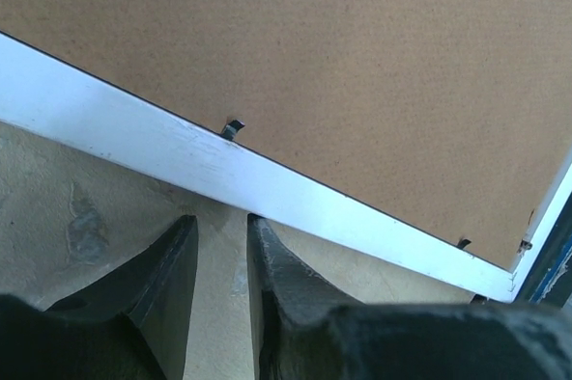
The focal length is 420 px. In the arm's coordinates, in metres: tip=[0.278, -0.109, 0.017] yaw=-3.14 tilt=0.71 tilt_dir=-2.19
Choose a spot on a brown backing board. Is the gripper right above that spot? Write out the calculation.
Brown backing board: at (405, 42)
Going straight down, the gripper lands at: (213, 213)
Gap right in the image ≈ 0.074 m
Gap up in the image ≈ 0.062 m
Image right, in the arm's axes = (cos(yaw), sin(yaw)) = (cos(-3.14), sin(-3.14)) = (-1.000, -0.002)
Image up, in the arm's axes = (-sin(yaw), cos(yaw)) = (0.002, -1.000)
Move = gap right × image right + gap up × image up = 0.074 × (-1.000, -0.002) + 0.062 × (0.002, -1.000) = (-0.074, -0.062) m
Target = tip + move = (0.278, -0.109) + (-0.074, -0.062) = (0.204, -0.171) m
Length of the move = √((-0.074)² + (-0.062)²) = 0.097 m
Lined up (within 0.02 m)? 0.097 ≥ 0.02, so no
